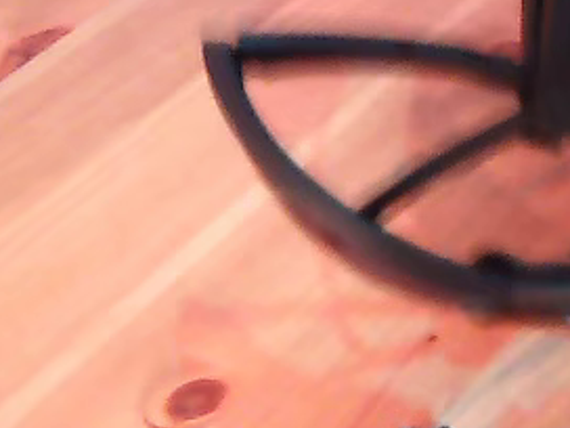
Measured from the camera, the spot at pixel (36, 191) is 30 centimeters away.
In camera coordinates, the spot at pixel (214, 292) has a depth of 28 centimeters.
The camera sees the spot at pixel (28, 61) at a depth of 33 centimeters.
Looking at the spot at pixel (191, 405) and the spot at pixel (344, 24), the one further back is the spot at pixel (344, 24).
